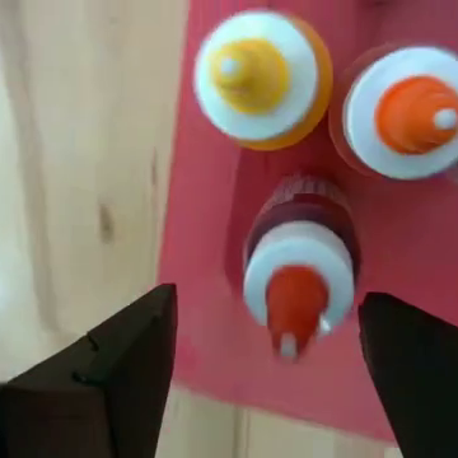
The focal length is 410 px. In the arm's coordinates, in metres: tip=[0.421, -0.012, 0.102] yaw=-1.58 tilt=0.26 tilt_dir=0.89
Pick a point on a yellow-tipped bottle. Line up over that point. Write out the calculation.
Yellow-tipped bottle: pixel (263, 70)
Going straight down, the gripper lands at: (273, 305)
Gap right in the image ≈ -0.002 m
Gap up in the image ≈ 0.057 m
Image right, in the arm's axes = (cos(yaw), sin(yaw)) = (cos(-1.58), sin(-1.58)) = (-0.009, -1.000)
Image up, in the arm's axes = (-sin(yaw), cos(yaw)) = (1.000, -0.009)
Move = gap right × image right + gap up × image up = -0.002 × (-0.009, -1.000) + 0.057 × (1.000, -0.009) = (0.057, 0.001) m
Target = tip + move = (0.421, -0.012) + (0.057, 0.001) = (0.478, -0.011) m
Distance to move = √(0.057² + 0.001²) = 0.057 m
Already lined up (within 0.02 m)? 0.057 ≥ 0.02, so no
